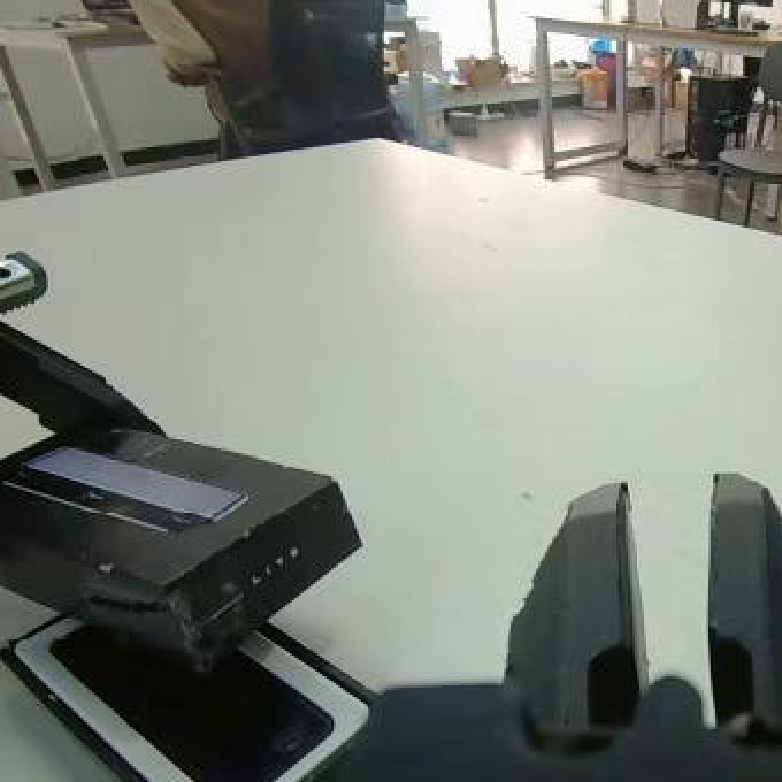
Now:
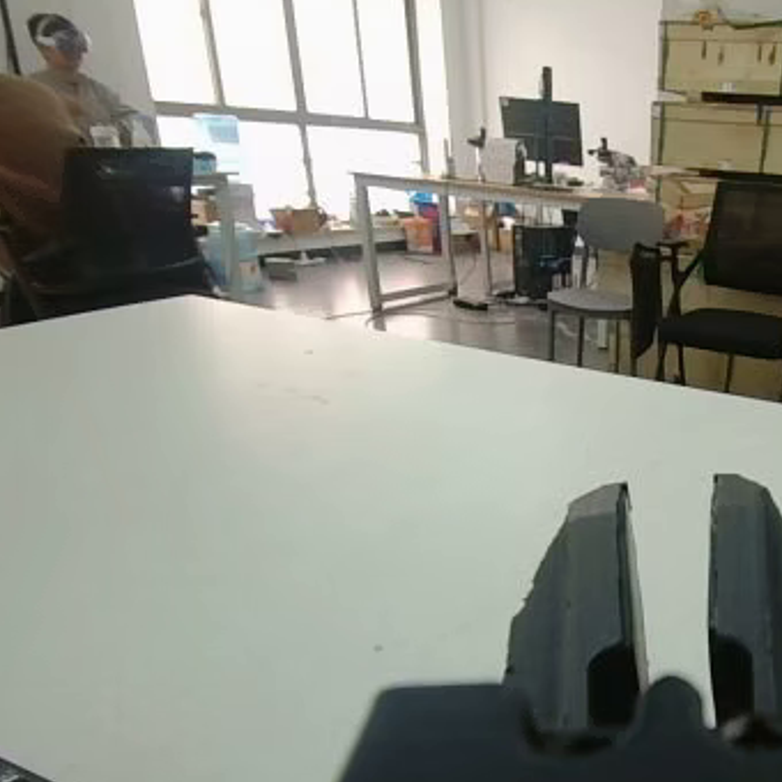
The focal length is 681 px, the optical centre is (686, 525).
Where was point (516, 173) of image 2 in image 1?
[699, 16]
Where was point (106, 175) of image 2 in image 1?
[308, 20]
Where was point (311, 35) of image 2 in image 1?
out of view
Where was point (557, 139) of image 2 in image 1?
out of view
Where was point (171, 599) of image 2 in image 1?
[347, 427]
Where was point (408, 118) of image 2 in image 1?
out of view
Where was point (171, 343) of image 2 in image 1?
[358, 186]
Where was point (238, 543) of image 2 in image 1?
[407, 382]
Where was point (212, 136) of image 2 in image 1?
out of view
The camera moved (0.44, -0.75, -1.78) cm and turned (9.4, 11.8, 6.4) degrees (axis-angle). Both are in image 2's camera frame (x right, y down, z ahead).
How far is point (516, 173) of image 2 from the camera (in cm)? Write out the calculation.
Match in image 1: (699, 16)
Lens distortion: small
Without the rotation = (699, 16) rotated by (-9.4, -11.8, -6.4) degrees = (516, 172)
Shift in y = 172 - 173 = -1 px, too small to triangulate
Depth ≈ 346.7 cm
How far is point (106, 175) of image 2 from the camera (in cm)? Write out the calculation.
Match in image 1: (308, 20)
Lens distortion: too large to triangulate
Depth ≈ 186.2 cm
